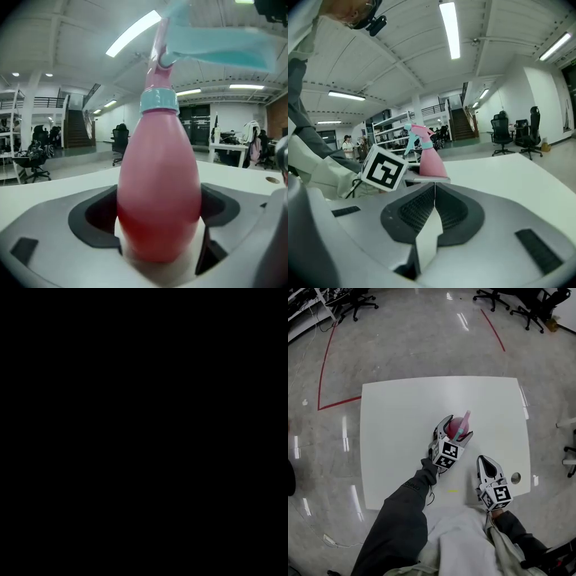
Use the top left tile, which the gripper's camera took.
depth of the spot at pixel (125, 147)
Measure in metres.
2.299 metres.
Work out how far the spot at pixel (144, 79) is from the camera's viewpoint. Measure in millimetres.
2433 millimetres.
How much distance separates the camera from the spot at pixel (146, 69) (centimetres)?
191.9 centimetres.
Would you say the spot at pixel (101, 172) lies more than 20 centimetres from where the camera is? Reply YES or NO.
YES.
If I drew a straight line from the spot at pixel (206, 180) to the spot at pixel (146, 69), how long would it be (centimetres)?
276.1 centimetres.
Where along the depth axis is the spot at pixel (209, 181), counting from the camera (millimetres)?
211 millimetres.
